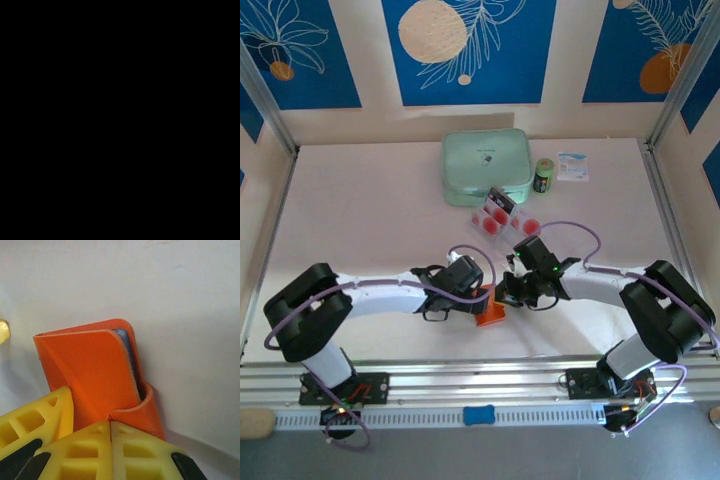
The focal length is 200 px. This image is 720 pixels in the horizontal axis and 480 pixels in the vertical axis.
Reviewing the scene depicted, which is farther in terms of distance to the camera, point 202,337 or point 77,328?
point 77,328

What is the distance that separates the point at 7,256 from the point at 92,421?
120mm

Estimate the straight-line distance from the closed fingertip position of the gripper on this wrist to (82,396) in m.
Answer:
0.025

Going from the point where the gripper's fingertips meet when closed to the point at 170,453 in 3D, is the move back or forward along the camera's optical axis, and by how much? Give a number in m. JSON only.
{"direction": "back", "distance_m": 0.029}

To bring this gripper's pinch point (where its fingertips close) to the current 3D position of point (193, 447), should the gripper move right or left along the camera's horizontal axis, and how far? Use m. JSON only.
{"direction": "right", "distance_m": 0.037}

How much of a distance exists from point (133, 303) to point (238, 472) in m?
0.079

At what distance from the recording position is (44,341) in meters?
0.109

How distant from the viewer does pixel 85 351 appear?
0.091m

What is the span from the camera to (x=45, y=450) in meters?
0.064

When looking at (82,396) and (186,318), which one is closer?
(186,318)

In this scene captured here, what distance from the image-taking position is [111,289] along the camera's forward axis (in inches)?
3.36

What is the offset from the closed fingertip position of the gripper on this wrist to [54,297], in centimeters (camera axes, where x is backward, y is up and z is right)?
(-1.6, 7.0, -3.3)

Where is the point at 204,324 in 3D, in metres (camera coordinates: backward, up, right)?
(-0.068, 0.012, 0.029)

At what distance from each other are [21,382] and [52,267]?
0.121 meters

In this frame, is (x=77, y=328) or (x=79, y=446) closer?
(x=79, y=446)

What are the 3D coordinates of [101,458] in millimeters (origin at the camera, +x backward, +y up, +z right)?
(-61, -31, -6)

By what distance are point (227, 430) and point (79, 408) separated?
0.242ft

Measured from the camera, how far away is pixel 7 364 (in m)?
0.187

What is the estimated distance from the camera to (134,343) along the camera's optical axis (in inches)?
3.42

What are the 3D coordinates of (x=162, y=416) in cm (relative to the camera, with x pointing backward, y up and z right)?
(-9.3, -2.6, 2.0)

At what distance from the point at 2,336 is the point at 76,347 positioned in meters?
0.106

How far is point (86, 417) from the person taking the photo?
0.111 m

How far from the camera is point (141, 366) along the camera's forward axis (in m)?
0.090

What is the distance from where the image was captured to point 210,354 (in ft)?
0.231
